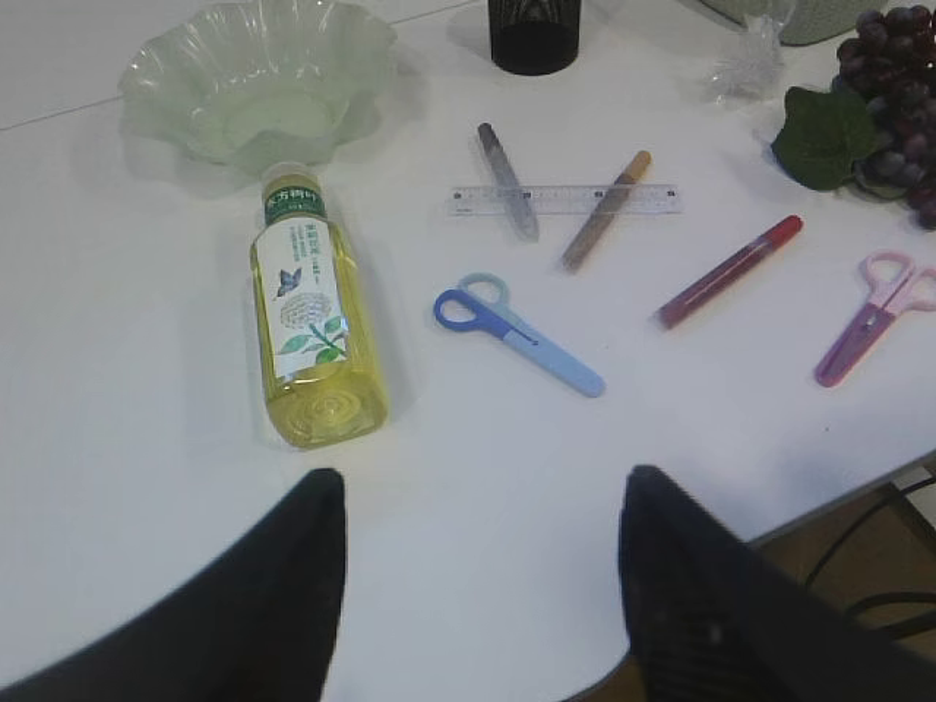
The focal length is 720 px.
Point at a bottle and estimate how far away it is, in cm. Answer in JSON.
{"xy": [310, 321], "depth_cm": 38.7}
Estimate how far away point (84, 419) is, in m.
0.43
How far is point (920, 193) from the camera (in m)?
0.49
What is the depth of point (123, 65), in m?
0.69
